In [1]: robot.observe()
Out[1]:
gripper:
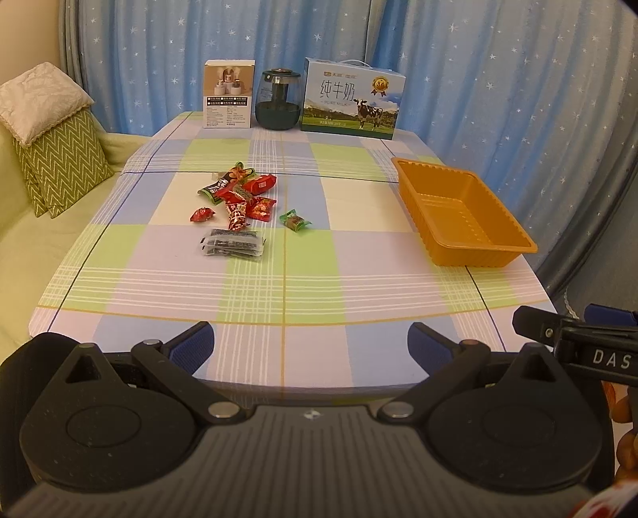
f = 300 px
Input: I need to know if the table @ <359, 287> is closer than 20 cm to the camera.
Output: no
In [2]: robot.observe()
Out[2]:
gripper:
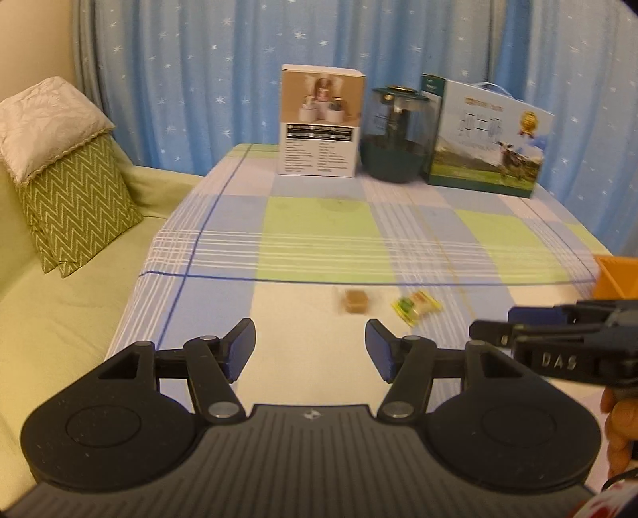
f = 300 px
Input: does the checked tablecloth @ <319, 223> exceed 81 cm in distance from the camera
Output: no
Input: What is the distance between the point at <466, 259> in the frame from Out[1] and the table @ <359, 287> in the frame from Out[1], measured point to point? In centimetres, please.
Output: 17.8 cm
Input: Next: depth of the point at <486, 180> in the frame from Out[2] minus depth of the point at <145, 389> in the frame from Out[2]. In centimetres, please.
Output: 44.8 cm
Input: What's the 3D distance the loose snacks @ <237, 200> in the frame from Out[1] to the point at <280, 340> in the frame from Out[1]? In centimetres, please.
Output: 24.5 cm
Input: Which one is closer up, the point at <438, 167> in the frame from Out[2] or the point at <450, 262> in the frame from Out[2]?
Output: the point at <450, 262> in the frame from Out[2]
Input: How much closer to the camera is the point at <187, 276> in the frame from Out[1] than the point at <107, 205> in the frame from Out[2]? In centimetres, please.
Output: 45.4 cm
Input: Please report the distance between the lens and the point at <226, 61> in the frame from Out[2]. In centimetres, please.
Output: 73.7 cm
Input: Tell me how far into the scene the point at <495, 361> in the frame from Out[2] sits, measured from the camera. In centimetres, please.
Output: 7.7 cm
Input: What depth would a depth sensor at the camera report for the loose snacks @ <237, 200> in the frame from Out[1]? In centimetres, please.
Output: 45.9 cm
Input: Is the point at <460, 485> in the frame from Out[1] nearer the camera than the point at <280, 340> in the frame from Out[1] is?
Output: yes
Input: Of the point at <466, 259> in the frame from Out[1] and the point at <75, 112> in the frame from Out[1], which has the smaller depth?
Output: the point at <466, 259> in the frame from Out[1]
